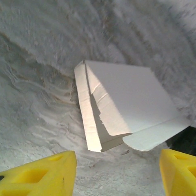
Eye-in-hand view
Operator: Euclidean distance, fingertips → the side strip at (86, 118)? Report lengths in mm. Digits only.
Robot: 157
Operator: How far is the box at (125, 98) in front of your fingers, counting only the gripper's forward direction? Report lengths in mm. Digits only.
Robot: 143
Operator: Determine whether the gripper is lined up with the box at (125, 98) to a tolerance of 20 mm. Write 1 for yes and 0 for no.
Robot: 0
